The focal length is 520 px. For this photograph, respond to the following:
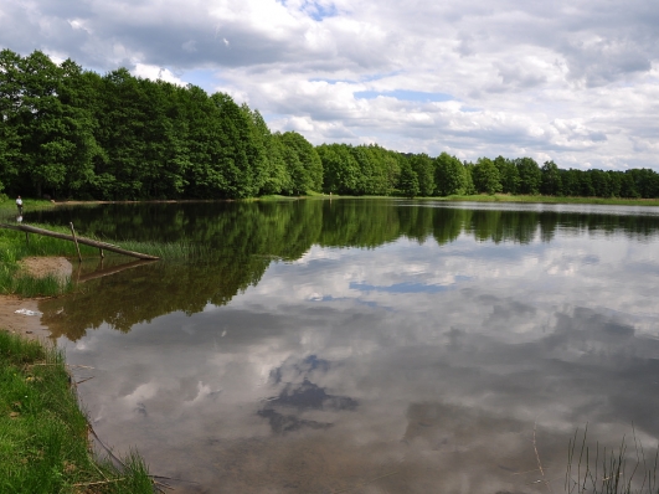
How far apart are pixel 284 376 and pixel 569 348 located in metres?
7.93

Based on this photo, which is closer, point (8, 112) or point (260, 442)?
point (260, 442)

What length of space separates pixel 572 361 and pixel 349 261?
52.7 ft

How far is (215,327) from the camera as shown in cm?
1563

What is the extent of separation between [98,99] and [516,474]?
242 feet

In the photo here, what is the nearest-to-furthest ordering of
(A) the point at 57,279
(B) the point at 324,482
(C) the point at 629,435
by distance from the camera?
1. (B) the point at 324,482
2. (C) the point at 629,435
3. (A) the point at 57,279

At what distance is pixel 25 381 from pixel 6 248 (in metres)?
16.4

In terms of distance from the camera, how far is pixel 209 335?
14788mm

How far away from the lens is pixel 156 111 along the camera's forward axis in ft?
245

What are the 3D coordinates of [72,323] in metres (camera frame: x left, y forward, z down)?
(7.55, 15.66, 2.25)

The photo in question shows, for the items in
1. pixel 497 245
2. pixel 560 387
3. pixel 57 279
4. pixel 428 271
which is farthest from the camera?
pixel 497 245

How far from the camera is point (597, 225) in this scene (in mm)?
55901

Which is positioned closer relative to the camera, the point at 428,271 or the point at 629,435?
the point at 629,435

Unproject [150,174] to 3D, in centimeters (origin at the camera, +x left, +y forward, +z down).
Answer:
(2463, 7315, -1001)

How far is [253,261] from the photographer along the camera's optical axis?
89.9 ft

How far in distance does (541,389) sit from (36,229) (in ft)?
72.1

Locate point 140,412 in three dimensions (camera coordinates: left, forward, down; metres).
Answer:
(3.53, 9.93, 3.11)

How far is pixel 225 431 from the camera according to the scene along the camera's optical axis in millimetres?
9212

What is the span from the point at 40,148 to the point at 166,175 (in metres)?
18.0

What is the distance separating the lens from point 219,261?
2696cm

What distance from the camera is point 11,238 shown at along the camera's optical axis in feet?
86.7

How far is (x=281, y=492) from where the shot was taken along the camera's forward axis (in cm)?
742

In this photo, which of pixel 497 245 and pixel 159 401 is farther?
pixel 497 245
